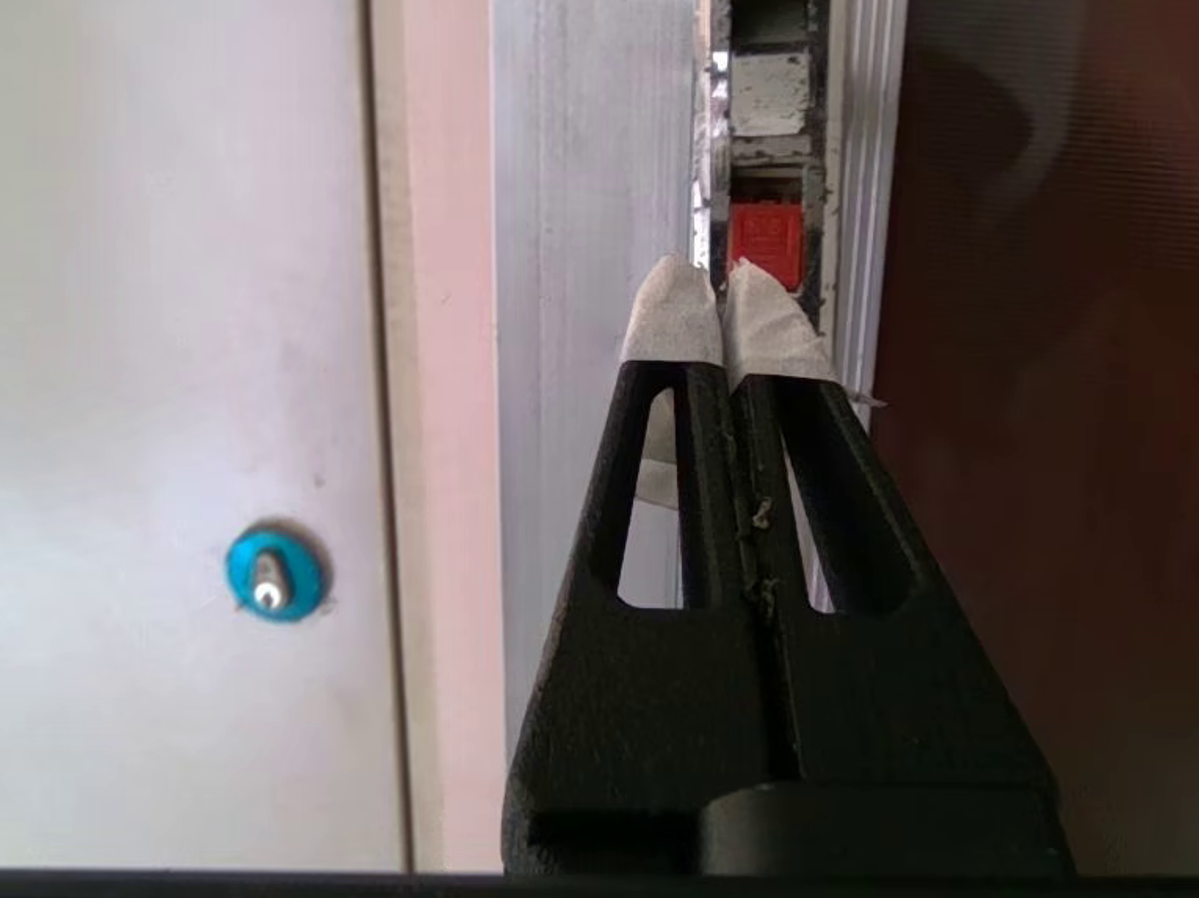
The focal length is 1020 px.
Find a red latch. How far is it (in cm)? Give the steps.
Pixel: (767, 243)
Endpoints: (728, 245), (804, 245)
Span in the image = 804 - 728 = 76 px
Physical span: about 1.2 cm
Distance = focal length * physical span / span in the image = 1020 * 1.2 / 76 = 16.1 cm
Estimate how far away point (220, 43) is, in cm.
26.8
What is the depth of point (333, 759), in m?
0.33
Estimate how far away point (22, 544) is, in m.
0.32
